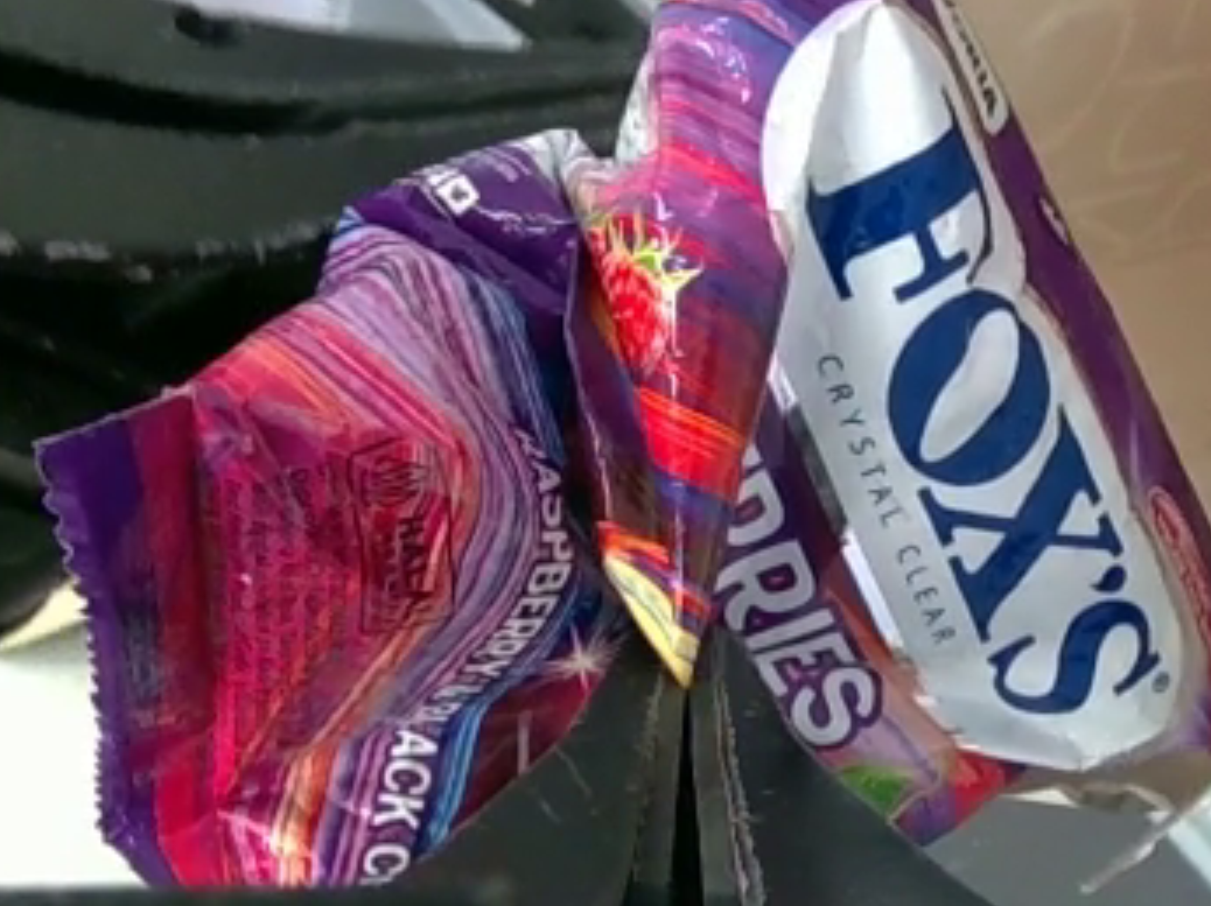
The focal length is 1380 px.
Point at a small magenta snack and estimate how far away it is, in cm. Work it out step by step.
Pixel: (330, 554)
Endpoints: (74, 575), (564, 492)
Apparent size = √((564 - 74)² + (575 - 492)²) = 497 px
Actual size ≈ 4.5 cm
Distance = focal length × actual size / apparent size = 1380 × 4.5 / 497 = 12.5 cm
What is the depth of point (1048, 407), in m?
0.131
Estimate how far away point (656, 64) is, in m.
0.127
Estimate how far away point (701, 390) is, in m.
0.123
